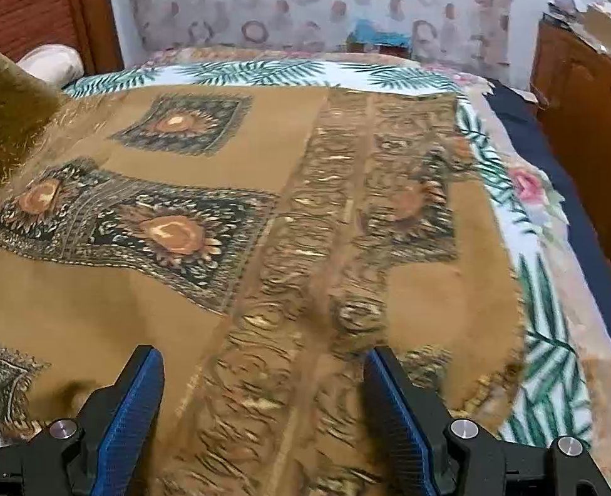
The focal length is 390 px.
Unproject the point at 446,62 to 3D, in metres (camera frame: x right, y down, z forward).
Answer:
(0.763, -0.972, 1.830)

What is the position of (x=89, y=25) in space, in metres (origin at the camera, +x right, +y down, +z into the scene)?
(-0.786, -0.850, 1.144)

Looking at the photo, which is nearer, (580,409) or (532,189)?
(580,409)

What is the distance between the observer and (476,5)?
62.63 inches

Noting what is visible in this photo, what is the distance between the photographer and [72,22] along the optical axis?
1.06 metres

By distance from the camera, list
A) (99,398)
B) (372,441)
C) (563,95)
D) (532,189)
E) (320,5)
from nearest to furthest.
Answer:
(99,398), (372,441), (532,189), (563,95), (320,5)

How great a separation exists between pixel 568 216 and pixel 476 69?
147.5 cm

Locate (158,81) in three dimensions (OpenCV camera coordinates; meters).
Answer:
(-0.170, -0.200, 0.416)

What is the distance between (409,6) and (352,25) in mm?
325

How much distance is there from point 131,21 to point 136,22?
0.114 feet

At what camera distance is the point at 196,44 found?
2010 mm

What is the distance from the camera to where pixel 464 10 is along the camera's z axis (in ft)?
5.34

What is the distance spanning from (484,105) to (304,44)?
1222mm

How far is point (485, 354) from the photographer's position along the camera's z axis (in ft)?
0.51

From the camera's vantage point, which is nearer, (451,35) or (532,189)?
(532,189)

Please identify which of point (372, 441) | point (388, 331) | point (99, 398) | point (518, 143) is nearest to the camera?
point (99, 398)

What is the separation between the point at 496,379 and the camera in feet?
0.48

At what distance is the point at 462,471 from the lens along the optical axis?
0.223 ft

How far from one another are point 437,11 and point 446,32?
12.2 centimetres

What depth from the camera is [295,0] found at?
1.78 m

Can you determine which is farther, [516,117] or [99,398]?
[516,117]

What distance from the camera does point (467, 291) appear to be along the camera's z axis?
7.16 inches

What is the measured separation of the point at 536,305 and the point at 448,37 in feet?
6.61
